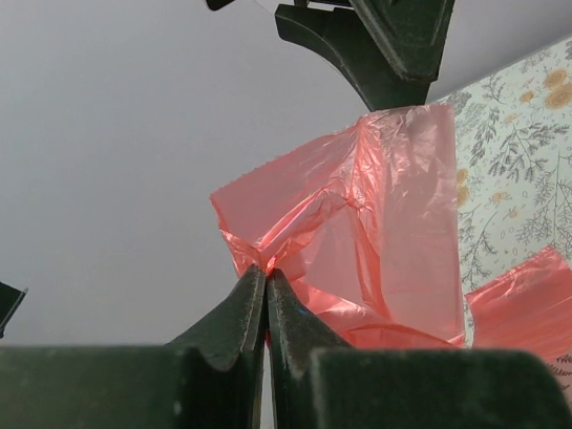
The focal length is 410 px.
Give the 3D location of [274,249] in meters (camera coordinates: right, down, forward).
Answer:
(-0.004, 0.013, 0.156)

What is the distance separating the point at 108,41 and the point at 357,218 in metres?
0.645

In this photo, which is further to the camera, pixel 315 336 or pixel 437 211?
pixel 437 211

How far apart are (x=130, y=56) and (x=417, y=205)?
64.4 cm

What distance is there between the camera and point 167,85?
692 millimetres

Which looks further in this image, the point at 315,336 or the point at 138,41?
the point at 138,41

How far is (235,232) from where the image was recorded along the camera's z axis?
0.544 feet

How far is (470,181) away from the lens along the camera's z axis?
0.605 meters

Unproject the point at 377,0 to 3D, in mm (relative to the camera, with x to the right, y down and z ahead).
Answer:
(38, -88, 172)

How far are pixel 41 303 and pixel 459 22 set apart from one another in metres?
0.776

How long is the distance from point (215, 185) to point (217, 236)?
8.9 centimetres

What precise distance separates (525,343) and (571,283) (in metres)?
0.074

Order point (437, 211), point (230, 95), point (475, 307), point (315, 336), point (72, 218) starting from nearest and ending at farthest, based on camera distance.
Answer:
point (315, 336)
point (437, 211)
point (475, 307)
point (72, 218)
point (230, 95)

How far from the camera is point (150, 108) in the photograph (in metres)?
0.671

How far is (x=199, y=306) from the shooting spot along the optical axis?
0.652m

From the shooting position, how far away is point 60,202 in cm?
58.0

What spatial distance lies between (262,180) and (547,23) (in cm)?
67.2

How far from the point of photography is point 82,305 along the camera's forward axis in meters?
0.570

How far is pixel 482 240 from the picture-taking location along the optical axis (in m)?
0.532

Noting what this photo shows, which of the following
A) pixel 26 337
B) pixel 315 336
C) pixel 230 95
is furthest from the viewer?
pixel 230 95

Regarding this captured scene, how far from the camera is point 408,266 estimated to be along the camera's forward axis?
0.162m

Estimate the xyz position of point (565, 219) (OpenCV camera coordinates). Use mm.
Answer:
(305, 6, 457)

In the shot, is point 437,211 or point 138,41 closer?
point 437,211
